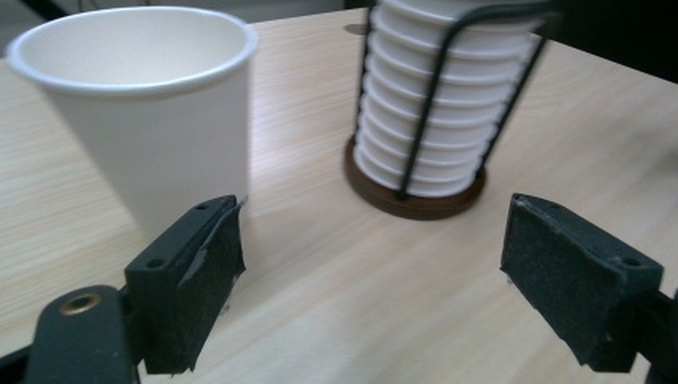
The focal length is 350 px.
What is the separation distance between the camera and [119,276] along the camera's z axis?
0.184 metres

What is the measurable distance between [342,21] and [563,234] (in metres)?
0.514

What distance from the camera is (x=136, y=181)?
15.5 centimetres

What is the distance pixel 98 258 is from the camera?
0.191 m

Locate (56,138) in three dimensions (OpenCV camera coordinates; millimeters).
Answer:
(-217, -41, 264)

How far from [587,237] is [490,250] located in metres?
0.153

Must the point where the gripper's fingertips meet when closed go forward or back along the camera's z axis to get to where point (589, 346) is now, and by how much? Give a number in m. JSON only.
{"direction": "back", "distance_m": 0.045}

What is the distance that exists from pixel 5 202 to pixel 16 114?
0.373 ft

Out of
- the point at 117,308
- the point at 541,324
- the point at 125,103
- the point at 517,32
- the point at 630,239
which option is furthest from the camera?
the point at 630,239

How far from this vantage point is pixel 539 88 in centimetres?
39.5

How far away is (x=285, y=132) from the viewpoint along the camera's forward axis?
293 mm

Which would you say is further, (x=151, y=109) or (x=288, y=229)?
(x=288, y=229)

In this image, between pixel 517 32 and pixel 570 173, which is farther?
pixel 570 173

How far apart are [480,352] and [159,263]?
0.160 metres

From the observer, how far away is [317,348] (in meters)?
0.165

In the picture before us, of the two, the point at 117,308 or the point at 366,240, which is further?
the point at 366,240

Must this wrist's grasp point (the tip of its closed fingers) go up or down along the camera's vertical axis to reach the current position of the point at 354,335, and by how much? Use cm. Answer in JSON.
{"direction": "down", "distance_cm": 6.3}

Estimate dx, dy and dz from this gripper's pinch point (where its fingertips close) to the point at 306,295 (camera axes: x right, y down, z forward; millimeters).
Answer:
(-27, 47, 71)

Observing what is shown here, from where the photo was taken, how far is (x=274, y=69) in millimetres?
380

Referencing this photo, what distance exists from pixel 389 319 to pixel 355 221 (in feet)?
0.222

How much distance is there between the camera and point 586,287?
0.068 m

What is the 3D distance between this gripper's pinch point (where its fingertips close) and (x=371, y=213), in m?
0.119

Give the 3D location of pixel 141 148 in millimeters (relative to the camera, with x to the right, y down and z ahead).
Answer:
(-80, -18, 140)

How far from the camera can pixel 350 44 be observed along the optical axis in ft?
1.482

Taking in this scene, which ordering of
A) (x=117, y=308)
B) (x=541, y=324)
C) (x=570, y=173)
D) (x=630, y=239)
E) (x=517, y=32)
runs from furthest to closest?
1. (x=570, y=173)
2. (x=630, y=239)
3. (x=541, y=324)
4. (x=517, y=32)
5. (x=117, y=308)

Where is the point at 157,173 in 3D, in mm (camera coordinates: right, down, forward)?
(-80, -8, 152)

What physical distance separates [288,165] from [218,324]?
0.415 feet
